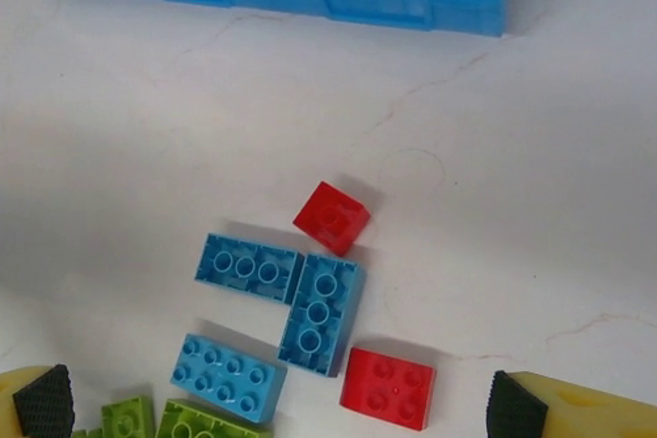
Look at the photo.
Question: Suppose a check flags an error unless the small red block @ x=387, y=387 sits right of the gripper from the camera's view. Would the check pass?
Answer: yes

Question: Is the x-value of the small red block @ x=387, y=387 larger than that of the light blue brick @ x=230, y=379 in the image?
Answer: yes

